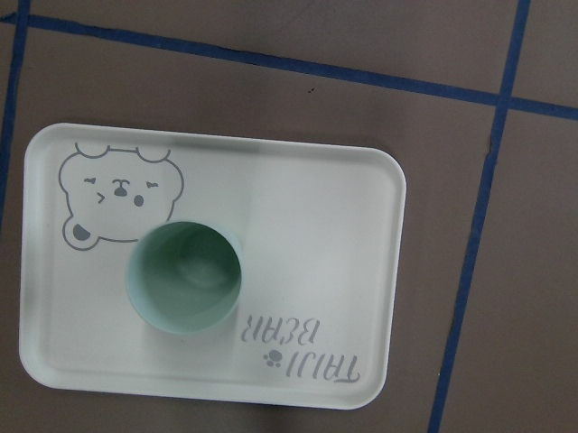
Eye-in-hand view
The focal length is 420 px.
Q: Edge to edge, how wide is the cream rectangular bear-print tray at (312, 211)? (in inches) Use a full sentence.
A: The span of the cream rectangular bear-print tray at (312, 211) from edge to edge is 12.2 inches.
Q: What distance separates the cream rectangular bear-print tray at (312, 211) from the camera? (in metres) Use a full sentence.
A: From the lens, the cream rectangular bear-print tray at (312, 211) is about 0.352 metres away.
